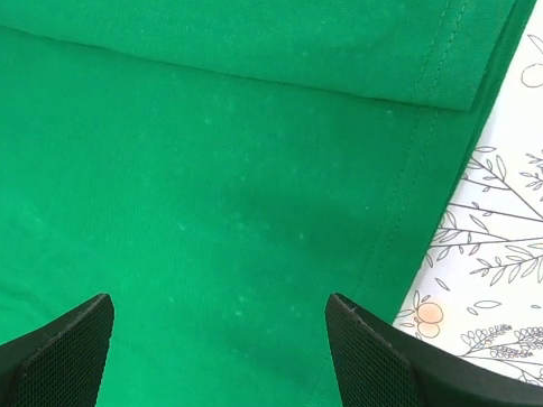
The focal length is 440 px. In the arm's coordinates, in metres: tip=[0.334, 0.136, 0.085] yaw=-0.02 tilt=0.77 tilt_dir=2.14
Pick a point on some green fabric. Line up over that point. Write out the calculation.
Green fabric: pixel (215, 150)
Spot straight below the gripper: (291, 253)
Error right in the image ≈ -0.040 m
Error up in the image ≈ 0.047 m
Image right, in the arm's axes = (cos(yaw), sin(yaw)) = (cos(-0.02), sin(-0.02)) = (1.000, -0.020)
Image up, in the arm's axes = (-sin(yaw), cos(yaw)) = (0.020, 1.000)
Move = error right × image right + error up × image up = -0.040 × (1.000, -0.020) + 0.047 × (0.020, 1.000) = (-0.039, 0.048) m
Goal = tip + move = (0.334, 0.136) + (-0.039, 0.048) = (0.295, 0.184) m
Length of the move = √((-0.039)² + 0.048²) = 0.062 m
Already lined up (within 0.02 m)? 0.062 ≥ 0.02, so no
